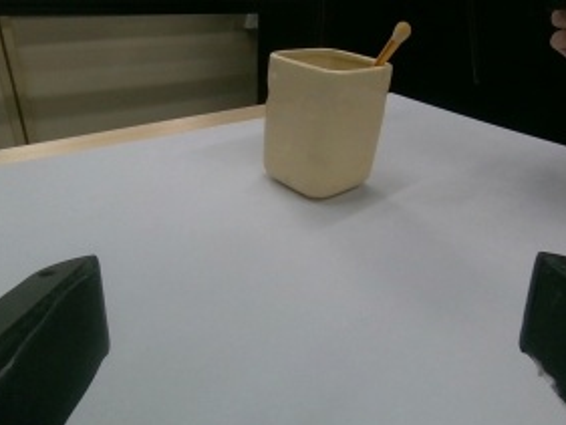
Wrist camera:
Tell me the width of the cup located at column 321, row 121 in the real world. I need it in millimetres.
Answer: around 95 mm
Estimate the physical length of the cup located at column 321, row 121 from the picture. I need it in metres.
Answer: around 0.140 m
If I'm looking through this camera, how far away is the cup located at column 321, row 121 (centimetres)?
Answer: around 33.7 cm
